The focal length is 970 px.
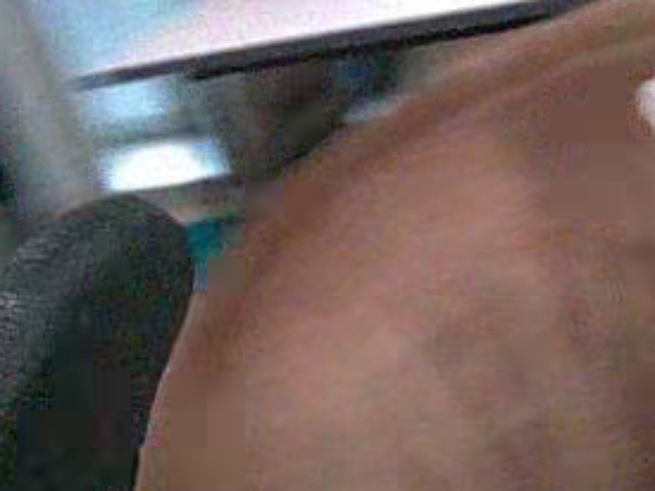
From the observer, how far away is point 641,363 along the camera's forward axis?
60.4 cm

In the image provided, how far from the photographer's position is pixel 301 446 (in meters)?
0.56

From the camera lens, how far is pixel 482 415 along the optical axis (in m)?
0.60

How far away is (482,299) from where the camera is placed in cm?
60.5

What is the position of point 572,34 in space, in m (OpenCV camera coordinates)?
(0.169, -0.144, 0.647)

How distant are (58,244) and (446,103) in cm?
58.5

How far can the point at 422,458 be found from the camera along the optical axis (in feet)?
1.93

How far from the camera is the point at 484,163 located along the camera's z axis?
0.62m

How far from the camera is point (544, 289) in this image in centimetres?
60.6

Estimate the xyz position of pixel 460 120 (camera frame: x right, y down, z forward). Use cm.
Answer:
(9.0, -8.3, 63.7)

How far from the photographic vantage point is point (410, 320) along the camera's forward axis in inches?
23.40

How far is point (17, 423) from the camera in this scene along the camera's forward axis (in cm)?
6.8

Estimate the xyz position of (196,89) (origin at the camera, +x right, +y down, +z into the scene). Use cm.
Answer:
(-12.4, -15.2, 95.1)

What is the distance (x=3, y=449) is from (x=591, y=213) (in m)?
0.57
